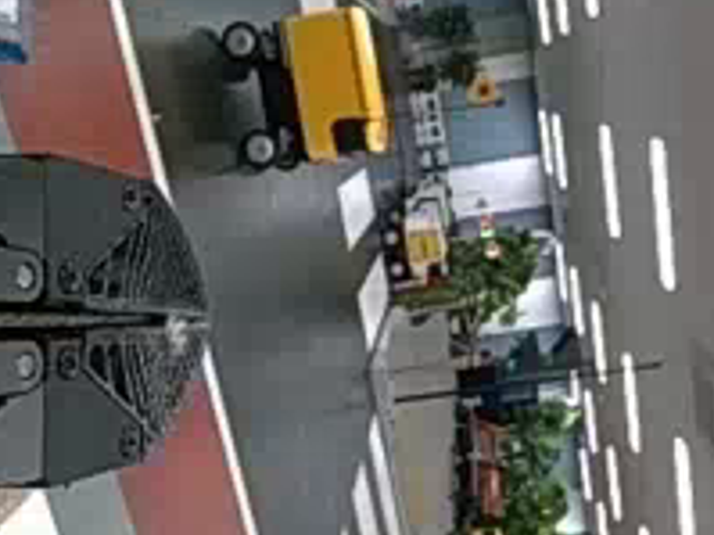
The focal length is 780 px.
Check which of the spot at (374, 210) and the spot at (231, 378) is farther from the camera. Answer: the spot at (374, 210)
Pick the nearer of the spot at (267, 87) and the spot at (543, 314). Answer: the spot at (267, 87)
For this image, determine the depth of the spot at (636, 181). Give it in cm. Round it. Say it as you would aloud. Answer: seven hundred sixteen centimetres
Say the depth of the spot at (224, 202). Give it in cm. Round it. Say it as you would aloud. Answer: three hundred eighty-nine centimetres
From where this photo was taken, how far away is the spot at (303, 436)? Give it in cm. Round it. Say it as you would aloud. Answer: four hundred fifty-seven centimetres
